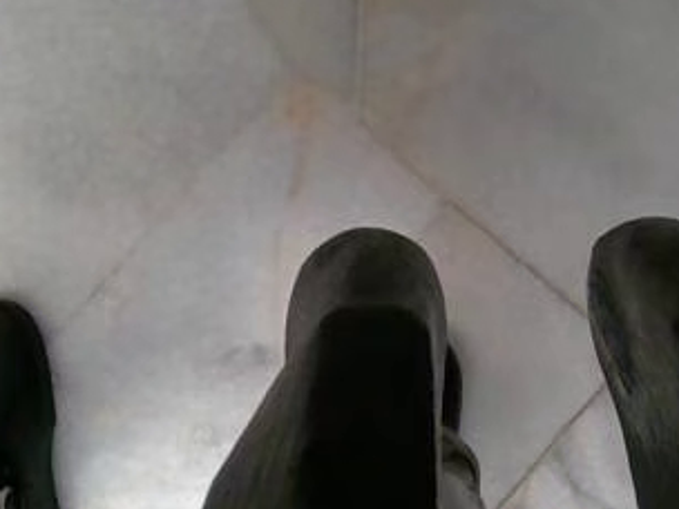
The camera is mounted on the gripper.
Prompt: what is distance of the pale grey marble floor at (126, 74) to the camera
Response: 66.2 cm

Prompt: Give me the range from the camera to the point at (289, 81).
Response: 65.0 cm

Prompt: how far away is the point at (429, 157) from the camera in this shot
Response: 64.2 cm

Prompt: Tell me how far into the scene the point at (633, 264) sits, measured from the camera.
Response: 9.0 cm

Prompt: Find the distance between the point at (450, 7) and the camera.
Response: 63.9 cm

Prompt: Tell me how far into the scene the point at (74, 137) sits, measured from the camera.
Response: 66.6 cm

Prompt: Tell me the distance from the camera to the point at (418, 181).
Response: 64.3 cm

